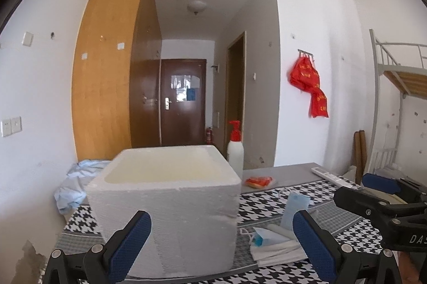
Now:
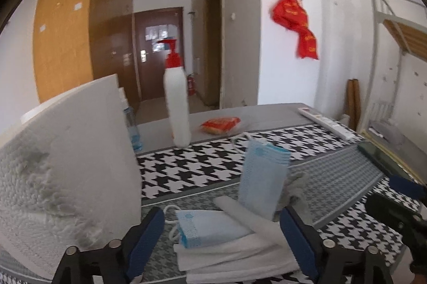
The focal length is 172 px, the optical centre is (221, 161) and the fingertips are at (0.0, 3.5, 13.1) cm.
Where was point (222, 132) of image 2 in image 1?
[261, 187]
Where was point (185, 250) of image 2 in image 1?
[257, 248]
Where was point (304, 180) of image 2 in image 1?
[315, 216]
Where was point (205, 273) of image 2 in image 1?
[268, 260]
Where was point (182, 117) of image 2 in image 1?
[239, 176]
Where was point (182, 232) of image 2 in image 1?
[259, 236]
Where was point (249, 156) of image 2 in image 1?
[289, 199]
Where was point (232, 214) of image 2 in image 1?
[278, 232]
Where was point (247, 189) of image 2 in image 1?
[287, 218]
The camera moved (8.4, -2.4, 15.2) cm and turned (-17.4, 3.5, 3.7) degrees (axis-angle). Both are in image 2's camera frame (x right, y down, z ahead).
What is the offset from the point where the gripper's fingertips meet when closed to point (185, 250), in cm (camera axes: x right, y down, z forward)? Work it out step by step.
In image 1: (257, 248)
Lens distortion: too large to triangulate
Depth ≈ 14.5 cm
Right of the camera ≈ -3.5 cm
Down from the camera ≈ 8.5 cm
Offset = (right, down, depth) - fingertips = (-3.5, 8.5, 14.5) - (0.0, 3.5, 13.1) = (-3.5, 5.0, 1.4) cm
Between the fingers? no
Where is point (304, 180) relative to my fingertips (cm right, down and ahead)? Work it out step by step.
In image 1: (315, 216)
Lens distortion: too large to triangulate
Depth ≈ 17.7 cm
Right of the camera ≈ 9.4 cm
Down from the camera ≈ 2.1 cm
Offset = (right, down, depth) - fingertips = (9.4, 2.1, 17.7) - (0.0, 3.5, 13.1) = (9.4, -1.4, 4.6) cm
Between the fingers? no
